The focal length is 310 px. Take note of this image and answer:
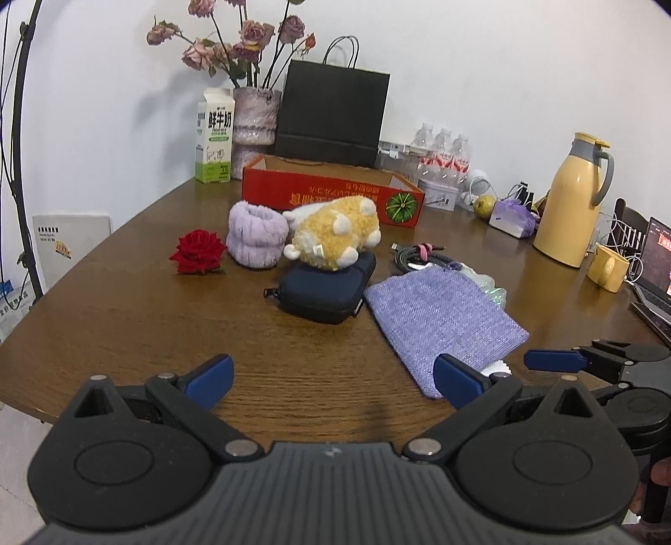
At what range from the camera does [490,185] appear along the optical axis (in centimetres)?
85.6

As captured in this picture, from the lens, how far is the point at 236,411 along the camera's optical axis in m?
0.172

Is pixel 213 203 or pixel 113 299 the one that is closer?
pixel 113 299

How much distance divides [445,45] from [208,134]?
721mm

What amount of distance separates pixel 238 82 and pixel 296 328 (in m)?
0.703

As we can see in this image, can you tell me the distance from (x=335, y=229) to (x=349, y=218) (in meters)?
0.031

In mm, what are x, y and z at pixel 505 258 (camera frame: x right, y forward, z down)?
(320, 522, -40)

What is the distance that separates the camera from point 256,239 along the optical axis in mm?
305

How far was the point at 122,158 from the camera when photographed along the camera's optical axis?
0.756 meters

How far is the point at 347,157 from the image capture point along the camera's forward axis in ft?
2.427

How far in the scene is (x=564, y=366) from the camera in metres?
0.182

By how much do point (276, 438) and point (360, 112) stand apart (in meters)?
0.732

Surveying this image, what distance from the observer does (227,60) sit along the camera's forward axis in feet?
1.979

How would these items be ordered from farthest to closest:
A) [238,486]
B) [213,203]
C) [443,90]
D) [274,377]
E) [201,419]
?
[443,90] > [213,203] > [274,377] > [201,419] > [238,486]

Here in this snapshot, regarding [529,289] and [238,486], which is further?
[529,289]

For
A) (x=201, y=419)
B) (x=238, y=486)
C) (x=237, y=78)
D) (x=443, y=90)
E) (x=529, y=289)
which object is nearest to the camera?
(x=238, y=486)

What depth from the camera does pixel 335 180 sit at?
51.7 cm

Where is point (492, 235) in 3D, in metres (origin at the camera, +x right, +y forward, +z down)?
(0.366, 0.654, -0.101)

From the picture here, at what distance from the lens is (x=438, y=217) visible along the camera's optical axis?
27.57 inches

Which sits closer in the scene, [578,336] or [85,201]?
[578,336]

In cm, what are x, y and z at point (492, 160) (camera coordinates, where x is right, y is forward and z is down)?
(52.0, 87.8, -38.9)

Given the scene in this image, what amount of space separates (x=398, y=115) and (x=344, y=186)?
17.72 inches
